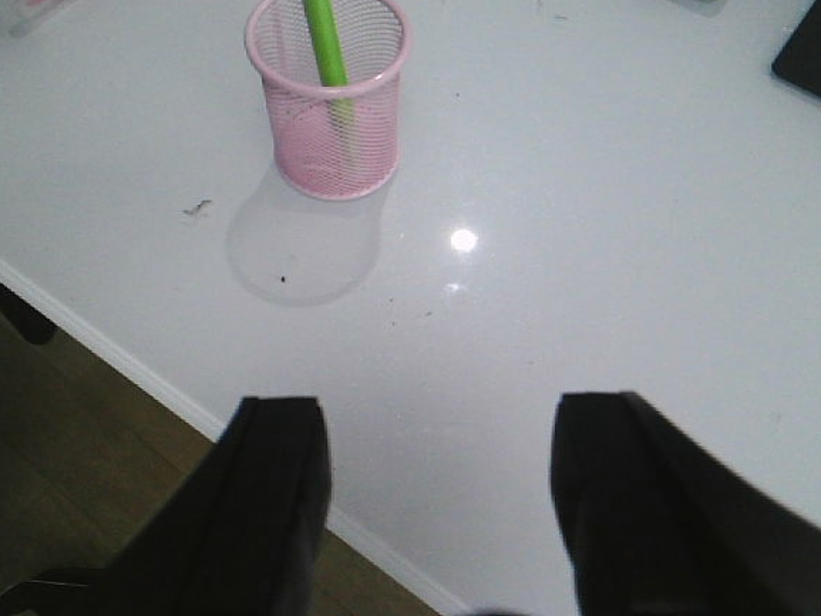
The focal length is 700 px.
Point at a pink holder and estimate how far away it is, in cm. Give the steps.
Location: (335, 133)
Edges: (263, 83), (397, 97)
Span in pixels = √((397 − 263)² + (97 − 83)²) = 135 px
Actual span ≈ 7.3 cm
Distance from the camera = focal length × actual span ÷ span in pixels = 700 × 7.3 ÷ 135 = 37.9 cm
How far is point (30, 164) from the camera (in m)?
0.449
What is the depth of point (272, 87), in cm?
37.2
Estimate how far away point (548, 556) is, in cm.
34.7
